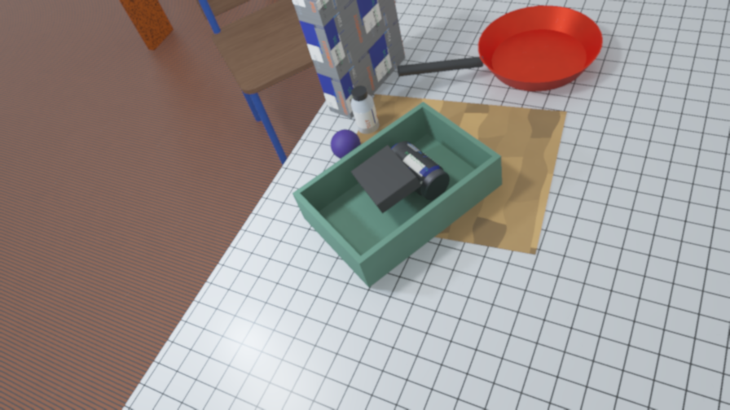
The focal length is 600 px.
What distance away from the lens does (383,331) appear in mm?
927

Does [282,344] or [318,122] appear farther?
[318,122]

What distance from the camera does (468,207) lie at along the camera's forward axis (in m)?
1.026

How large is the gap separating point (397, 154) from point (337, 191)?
13.0cm

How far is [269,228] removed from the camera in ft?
3.606

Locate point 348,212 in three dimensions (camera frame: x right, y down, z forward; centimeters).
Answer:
(-3.0, 1.4, 107.8)

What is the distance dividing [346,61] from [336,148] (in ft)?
0.563

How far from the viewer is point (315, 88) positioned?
2633mm

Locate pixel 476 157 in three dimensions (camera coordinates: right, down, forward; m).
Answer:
(0.195, -0.083, 1.048)

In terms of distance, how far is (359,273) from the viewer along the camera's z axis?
0.967 meters

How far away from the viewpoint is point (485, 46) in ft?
4.082

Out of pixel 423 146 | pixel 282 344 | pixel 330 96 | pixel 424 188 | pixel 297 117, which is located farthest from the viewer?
pixel 297 117

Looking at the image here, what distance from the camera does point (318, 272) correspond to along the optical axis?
3.340ft

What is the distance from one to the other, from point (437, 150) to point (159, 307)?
1.362m

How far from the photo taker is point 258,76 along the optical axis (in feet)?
6.592

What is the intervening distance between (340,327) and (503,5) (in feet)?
2.776

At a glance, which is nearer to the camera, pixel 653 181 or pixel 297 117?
pixel 653 181
